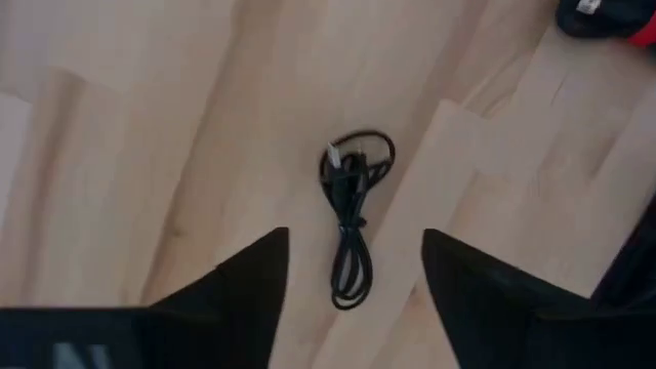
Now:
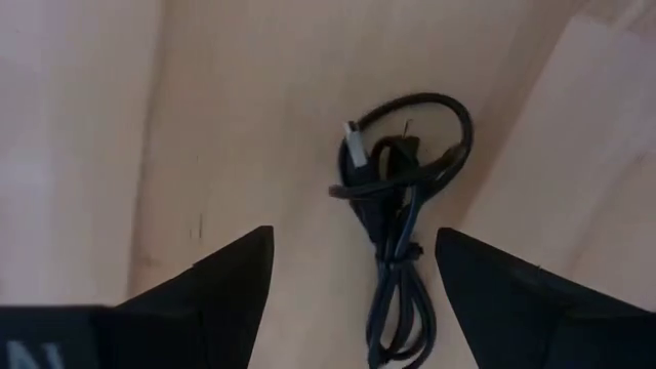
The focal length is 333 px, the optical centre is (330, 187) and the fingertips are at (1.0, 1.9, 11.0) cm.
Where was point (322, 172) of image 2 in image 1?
[304, 169]
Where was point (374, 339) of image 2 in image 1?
[335, 284]
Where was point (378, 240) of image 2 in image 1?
[341, 213]
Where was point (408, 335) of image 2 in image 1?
[354, 282]
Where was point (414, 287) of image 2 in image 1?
[360, 247]
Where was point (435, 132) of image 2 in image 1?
[374, 150]
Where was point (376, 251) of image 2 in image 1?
[338, 220]
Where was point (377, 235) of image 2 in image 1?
[340, 210]
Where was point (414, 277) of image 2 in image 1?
[360, 239]
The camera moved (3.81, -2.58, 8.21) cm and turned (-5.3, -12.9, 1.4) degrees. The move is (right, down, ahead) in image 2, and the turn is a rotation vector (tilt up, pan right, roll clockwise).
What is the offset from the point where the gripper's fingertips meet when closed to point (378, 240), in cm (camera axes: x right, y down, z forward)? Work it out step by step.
In image 1: (341, 213)
Lens distortion: small
Corrected for the turn = (341, 213) rotated by (5.3, 12.9, -1.4) degrees = (418, 181)
Shift in y = 181 - 240 = -59 px
Pixels from centre = 181 - 187 = -6 px
Depth = (focal length * move down - pixels from centre * move ahead) / shift = (333 * (-2.58) - (-6) * 8.21) / (-59) = (-859.14 - (-49.26)) / (-59) = -809.88 / (-59) = 13.7 cm
Right of the camera = (x - centre x) * depth / focal length = (378 - 330) * 13.7 / 333 = 2.0 cm
Down from the camera = (y - centre y) * depth / focal length = (240 - 187) * 13.7 / 333 = 2.2 cm
Offset = (right, down, depth) - fingertips = (2.0, 2.2, 13.7) - (1.0, 1.9, 11.0) = (1.0, 0.3, 2.7) cm
Between the fingers? no
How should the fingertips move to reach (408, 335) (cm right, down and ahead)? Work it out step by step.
In image 1: (354, 282)
Lens distortion: small
Corrected for the turn = (354, 282) rotated by (5.3, 12.9, -1.4) degrees = (433, 251)
Shift in y = 251 - 335 = -84 px
Pixels from centre = 251 - 187 = 64 px
Depth = (focal length * move down - pixels from centre * move ahead) / shift = (333 * (-2.58) - 64 * 8.21) / (-84) = (-859.14 - 525.44) / (-84) = -1384.58 / (-84) = 16.5 cm
Right of the camera = (x - centre x) * depth / focal length = (408 - 330) * 16.5 / 333 = 3.9 cm
Down from the camera = (y - centre y) * depth / focal length = (335 - 187) * 16.5 / 333 = 7.3 cm
Offset = (right, down, depth) - fingertips = (3.9, 7.3, 16.5) - (1.0, 1.9, 11.0) = (2.9, 5.4, 5.5) cm
Between the fingers? no
